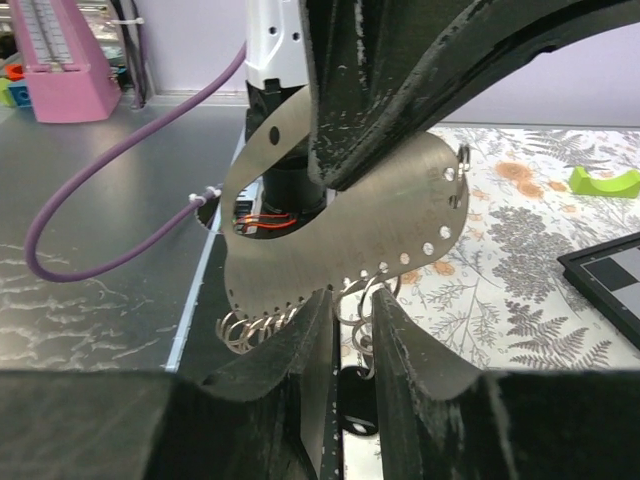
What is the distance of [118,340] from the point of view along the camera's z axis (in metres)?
0.350

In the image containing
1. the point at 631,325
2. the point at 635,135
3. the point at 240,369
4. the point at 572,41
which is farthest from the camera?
the point at 635,135

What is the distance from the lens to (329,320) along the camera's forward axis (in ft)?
0.431

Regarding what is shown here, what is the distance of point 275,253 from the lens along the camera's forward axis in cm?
19.4

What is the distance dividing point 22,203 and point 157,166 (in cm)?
14.5

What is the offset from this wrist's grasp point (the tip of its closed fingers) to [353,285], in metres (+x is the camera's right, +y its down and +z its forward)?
(0.002, -0.003, 0.011)

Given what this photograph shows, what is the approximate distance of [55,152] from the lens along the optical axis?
57.2 cm

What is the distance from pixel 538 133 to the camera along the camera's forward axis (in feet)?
2.001

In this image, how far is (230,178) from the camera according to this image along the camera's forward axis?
217 millimetres

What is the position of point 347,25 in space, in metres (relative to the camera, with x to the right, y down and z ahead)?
(0.009, -0.066, 0.134)

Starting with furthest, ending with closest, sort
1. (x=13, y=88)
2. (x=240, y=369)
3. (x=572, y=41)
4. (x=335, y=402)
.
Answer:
(x=13, y=88) → (x=335, y=402) → (x=572, y=41) → (x=240, y=369)

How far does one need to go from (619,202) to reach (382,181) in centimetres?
47.5

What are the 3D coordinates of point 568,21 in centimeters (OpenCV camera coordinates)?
(6.0, -5.2, 9.9)

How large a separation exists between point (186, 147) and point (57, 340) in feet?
1.005

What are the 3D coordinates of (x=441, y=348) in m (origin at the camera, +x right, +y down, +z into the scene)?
(0.026, 0.023, 0.091)

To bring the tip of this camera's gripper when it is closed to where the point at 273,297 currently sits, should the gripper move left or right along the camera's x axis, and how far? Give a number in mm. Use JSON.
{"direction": "left", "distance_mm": 32}

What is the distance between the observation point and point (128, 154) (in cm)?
57.0

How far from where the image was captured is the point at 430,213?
131mm

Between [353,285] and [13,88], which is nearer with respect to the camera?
[353,285]

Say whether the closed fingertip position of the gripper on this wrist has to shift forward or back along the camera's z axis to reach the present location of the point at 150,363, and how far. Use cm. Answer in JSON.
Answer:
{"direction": "forward", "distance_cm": 18.5}

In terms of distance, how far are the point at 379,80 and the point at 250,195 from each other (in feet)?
1.258

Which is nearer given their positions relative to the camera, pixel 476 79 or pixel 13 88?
pixel 476 79

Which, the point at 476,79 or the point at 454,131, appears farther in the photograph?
the point at 454,131

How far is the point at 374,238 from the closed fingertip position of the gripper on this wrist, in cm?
2.2

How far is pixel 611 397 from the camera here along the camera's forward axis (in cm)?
3.1

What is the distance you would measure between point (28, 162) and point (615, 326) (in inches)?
26.17

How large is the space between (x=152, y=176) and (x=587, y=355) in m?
0.489
